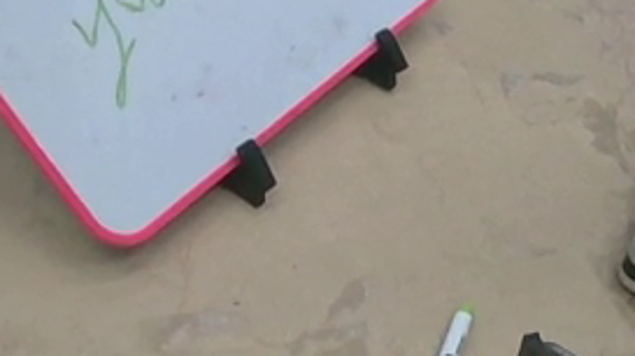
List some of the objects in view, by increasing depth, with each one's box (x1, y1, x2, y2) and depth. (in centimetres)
black plastic stand: [221, 140, 277, 207]; 52.3 cm
black plastic stand: [354, 28, 409, 91]; 62.1 cm

